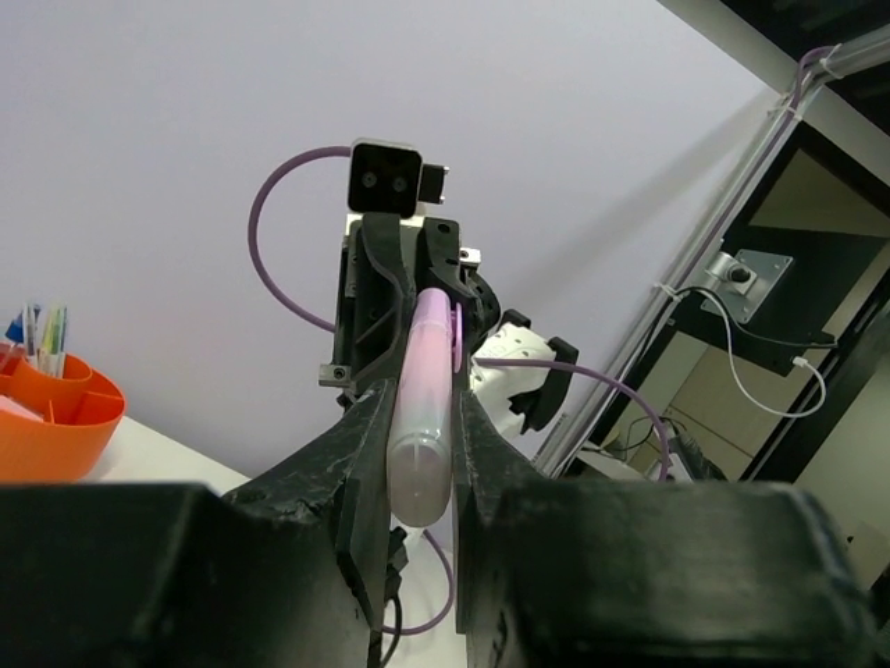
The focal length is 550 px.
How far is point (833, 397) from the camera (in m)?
3.75
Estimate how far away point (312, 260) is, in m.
0.78
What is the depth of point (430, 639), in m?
0.67
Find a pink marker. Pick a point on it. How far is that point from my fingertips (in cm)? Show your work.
Where the fingertips would meet: at (422, 400), depth ≈ 14.9 cm
Pink marker: at (419, 451), depth ≈ 11.4 cm
Forward = object depth - fingertip depth = 11.4 - 14.9 = -3.5 cm
Right of the fingertips ≈ 0.1 cm
Down from the fingertips ≈ 0.7 cm
Straight-line distance = √(forward² + right² + down²) = √((-3.5)² + 0.1² + 0.7²) = 3.6 cm
